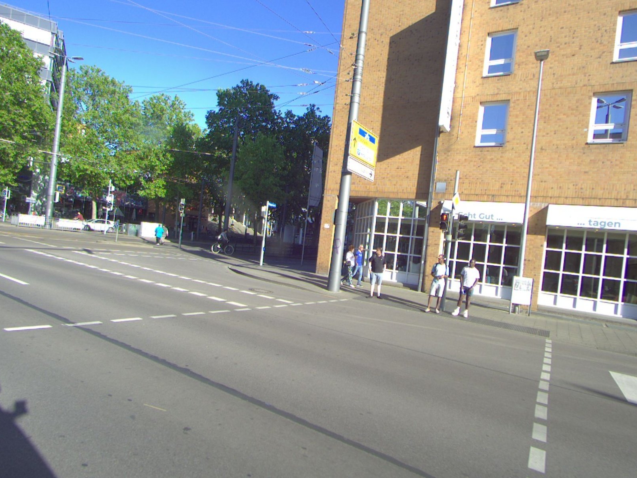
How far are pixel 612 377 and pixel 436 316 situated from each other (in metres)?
5.28

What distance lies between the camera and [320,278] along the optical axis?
1800 cm

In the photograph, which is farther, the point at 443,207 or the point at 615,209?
the point at 443,207

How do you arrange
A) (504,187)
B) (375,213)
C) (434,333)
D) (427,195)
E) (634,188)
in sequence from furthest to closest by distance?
(375,213), (427,195), (504,187), (634,188), (434,333)

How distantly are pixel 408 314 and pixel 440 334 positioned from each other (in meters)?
2.65

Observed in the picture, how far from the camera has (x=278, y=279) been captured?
15809mm

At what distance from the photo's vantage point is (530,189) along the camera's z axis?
1359cm

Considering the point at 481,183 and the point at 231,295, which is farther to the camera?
the point at 481,183

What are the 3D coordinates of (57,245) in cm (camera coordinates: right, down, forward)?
(-1249, 30, 1903)

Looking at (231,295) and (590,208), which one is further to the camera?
(590,208)

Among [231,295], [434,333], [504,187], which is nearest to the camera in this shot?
[434,333]

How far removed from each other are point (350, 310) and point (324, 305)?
762 millimetres

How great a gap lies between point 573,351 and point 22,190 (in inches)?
3085

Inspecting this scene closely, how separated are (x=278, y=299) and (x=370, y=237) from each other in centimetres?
913

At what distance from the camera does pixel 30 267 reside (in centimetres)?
1096

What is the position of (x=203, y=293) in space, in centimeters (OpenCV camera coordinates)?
(-304, 140, 1043)

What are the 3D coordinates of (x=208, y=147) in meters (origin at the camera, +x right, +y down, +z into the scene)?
(-13.89, -11.07, 50.27)

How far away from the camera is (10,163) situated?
45.7 m

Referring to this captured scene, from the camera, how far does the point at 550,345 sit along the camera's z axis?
30.5 feet

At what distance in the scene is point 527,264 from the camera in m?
14.8

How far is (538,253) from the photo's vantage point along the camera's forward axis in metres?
14.6

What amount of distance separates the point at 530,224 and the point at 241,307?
11593 millimetres

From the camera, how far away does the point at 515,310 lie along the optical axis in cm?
1353
